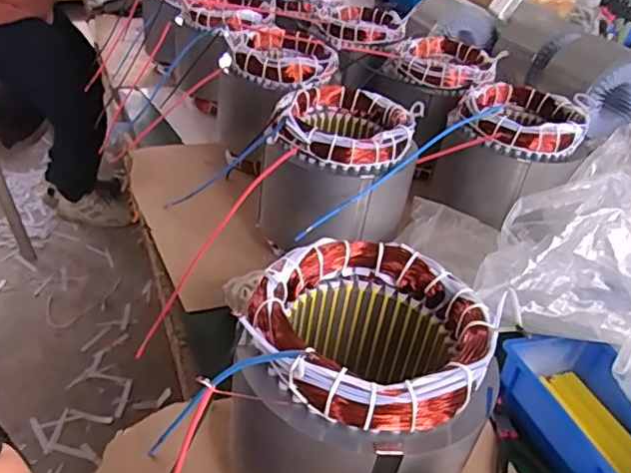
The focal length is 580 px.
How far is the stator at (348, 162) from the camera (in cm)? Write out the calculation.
Endpoints: (263, 163), (416, 163)
True span ≈ 16.4 cm
Span in the image = 416 - 263 = 153 px
Distance = focal length * true span / span in the image = 580 * 16.4 / 153 = 62.2 cm
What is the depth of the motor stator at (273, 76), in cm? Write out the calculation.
Endpoints: (219, 140), (332, 48)
True span ≈ 19.4 cm
Span in the image = sqrt((332 - 219)^2 + (140 - 48)^2) = 146 px
Distance = focal length * true span / span in the image = 580 * 19.4 / 146 = 77.1 cm
